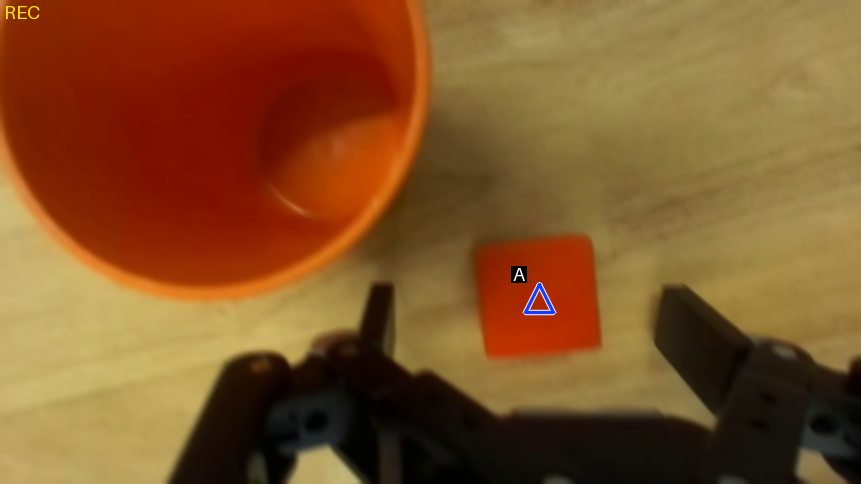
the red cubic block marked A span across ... 34 millimetres.
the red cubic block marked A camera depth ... 143 millimetres.
